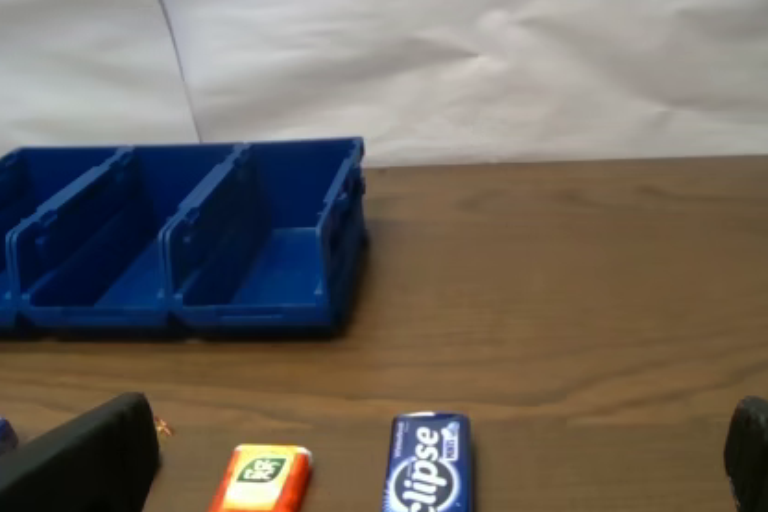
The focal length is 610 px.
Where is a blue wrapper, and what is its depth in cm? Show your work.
Position in the image: (431, 457)
Endpoints: (386, 475), (471, 475)
Apparent span = 471 - 386 = 85 px
True span ≈ 3.8 cm
Distance from the camera = focal length * true span / apparent span = 610 * 3.8 / 85 = 27.3 cm
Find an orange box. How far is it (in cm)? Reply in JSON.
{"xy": [253, 511], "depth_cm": 26.5}
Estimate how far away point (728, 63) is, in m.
0.569
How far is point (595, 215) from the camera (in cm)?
52.2
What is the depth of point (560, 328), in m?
0.391
